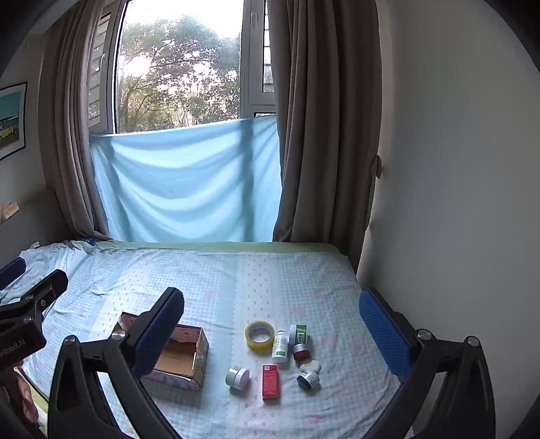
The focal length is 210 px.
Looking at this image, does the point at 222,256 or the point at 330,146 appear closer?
the point at 330,146

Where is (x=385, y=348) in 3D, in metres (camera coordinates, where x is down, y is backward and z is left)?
(0.058, -0.079, -0.057)

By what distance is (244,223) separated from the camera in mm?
1246

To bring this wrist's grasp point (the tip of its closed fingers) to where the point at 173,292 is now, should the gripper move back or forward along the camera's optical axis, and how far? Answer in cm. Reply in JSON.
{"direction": "back", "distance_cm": 2.9}

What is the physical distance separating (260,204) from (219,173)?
29.5 centimetres

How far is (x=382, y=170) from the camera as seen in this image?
0.832 metres

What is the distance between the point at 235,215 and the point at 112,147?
93.5cm

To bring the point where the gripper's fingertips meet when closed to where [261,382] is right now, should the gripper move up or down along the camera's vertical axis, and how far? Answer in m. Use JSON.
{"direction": "down", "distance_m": 0.392}

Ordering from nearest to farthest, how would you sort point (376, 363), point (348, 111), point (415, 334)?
point (415, 334), point (376, 363), point (348, 111)

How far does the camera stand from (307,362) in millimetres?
520

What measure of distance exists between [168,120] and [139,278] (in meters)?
0.857

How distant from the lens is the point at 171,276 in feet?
2.722

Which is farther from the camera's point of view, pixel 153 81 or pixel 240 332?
pixel 153 81

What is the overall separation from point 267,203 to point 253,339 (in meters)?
0.777

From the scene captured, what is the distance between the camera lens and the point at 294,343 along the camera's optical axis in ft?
1.826

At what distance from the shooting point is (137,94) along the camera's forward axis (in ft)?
2.745

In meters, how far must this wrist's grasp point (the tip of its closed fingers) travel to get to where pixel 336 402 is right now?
0.537

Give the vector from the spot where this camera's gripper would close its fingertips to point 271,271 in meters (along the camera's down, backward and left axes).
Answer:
(0.135, -0.743, -0.002)

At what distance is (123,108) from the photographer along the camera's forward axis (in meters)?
0.864

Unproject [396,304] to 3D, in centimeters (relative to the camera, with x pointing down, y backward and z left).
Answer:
(30.6, -71.1, -52.4)

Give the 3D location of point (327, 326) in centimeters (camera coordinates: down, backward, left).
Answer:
(32.2, -63.5, -19.3)

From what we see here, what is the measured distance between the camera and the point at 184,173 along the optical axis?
1.069 meters

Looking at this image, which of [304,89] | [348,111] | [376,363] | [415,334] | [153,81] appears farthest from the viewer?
[153,81]

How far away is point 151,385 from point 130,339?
62.1 cm

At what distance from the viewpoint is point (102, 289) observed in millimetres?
704

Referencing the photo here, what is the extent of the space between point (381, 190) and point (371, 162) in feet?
0.463
